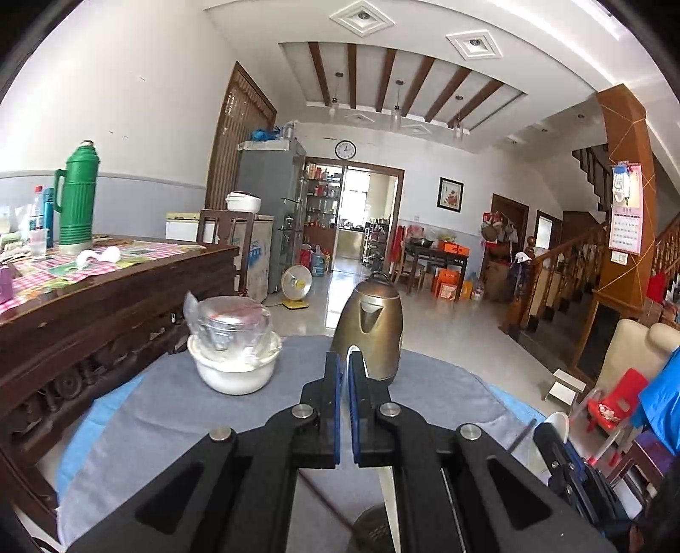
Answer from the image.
How far from the camera would you say the surface at 474,346 is? -> 2.26m
Depth-wise, the surface at 220,219 or the surface at 453,96: which comes first? -> the surface at 220,219
ok so the surface at 405,198 and the surface at 278,229, which one is further away from the camera in this shot -> the surface at 405,198
At what distance from the camera does the surface at 298,299 appear? -> 2.61m
what is distance of the surface at 432,160 to the camera -> 4.05m
How far is the surface at 432,160 from the surface at 220,219? -> 4.03m
